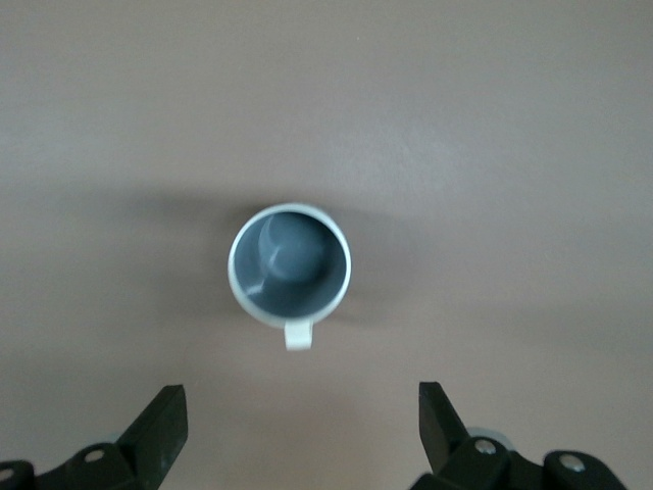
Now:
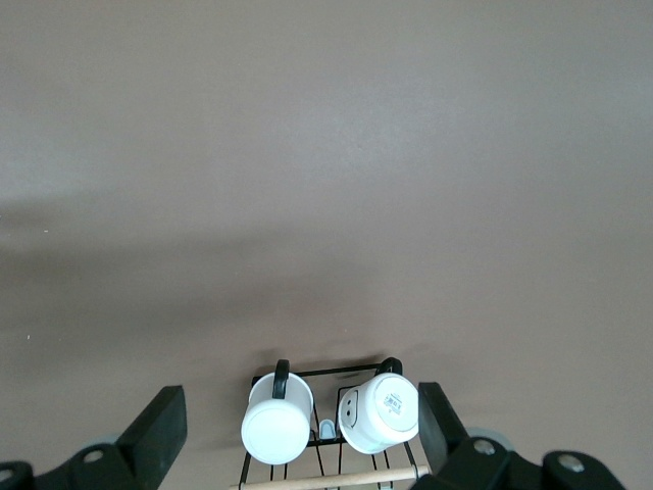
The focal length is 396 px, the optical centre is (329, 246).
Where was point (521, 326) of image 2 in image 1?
out of view
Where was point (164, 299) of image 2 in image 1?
[47, 406]
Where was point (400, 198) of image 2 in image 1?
[449, 327]
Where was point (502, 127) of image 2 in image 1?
[636, 248]
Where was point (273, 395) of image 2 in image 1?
out of view
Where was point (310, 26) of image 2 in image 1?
[362, 26]
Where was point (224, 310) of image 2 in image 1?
hidden
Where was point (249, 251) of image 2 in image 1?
[194, 361]
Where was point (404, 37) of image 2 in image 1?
[512, 75]
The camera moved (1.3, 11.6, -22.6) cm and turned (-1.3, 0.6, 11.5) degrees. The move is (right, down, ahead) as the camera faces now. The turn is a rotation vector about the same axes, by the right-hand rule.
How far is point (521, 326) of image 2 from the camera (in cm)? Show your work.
Match in image 1: out of view, so can't triangulate
Depth ≈ 63.9 cm
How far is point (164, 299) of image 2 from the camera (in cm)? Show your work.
Match in image 1: (47, 406)
Lens distortion: small
Corrected for the turn = (47, 406) rotated by (1.3, -0.6, -11.5) degrees = (80, 450)
Disparity in y = 450 - 299 = 151 px
Pixels from centre = 450 - 246 = 204 px
Depth = (focal length · move down - pixels from centre · move ahead) / disparity = (396 · 11.6 - 204 · (-22.6)) / 151 = (4593.6 - (-4610.4)) / 151 = 9204 / 151 = 61.0 cm
